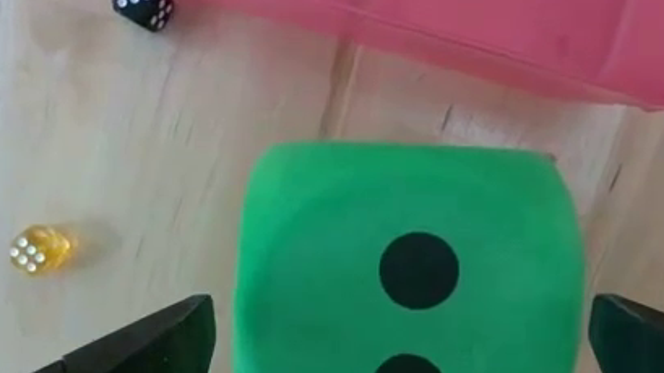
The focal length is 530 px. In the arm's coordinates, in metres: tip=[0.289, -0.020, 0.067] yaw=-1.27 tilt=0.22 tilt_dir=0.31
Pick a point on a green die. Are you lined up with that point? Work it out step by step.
Green die: at (408, 310)
Where the gripper would land: (406, 313)
Gap right in the picture ~ 0.000 m
Gap up in the picture ~ 0.001 m
Picture right, in the arm's axes = (cos(yaw), sin(yaw)) = (cos(-1.27), sin(-1.27)) = (0.296, -0.955)
Picture up, in the arm's axes = (-sin(yaw), cos(yaw)) = (0.955, 0.296)
Move = gap right * picture right + gap up * picture up = 0.000 * (0.296, -0.955) + 0.001 * (0.955, 0.296) = (0.001, 0.000) m
New position = tip + move = (0.289, -0.020) + (0.001, 0.000) = (0.290, -0.020) m
Distance to move = sqrt(0.001**2 + 0.000**2) = 0.001 m
Lined up (within 0.02 m)? 0.001 < 0.02, so yes
